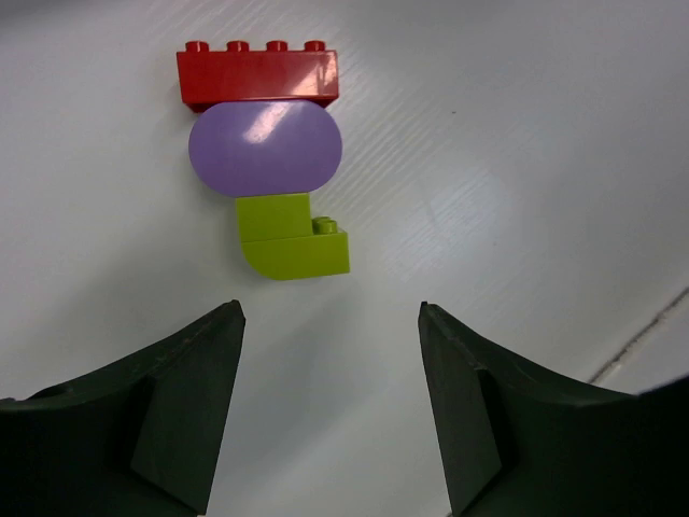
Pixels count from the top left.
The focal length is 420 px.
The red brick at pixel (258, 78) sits 6.6 inches from the camera.
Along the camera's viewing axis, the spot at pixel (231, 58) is 6.5 inches out.
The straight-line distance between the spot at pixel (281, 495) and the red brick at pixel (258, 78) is 8.7 inches.
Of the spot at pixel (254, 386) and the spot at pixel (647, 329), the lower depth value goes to the spot at pixel (254, 386).
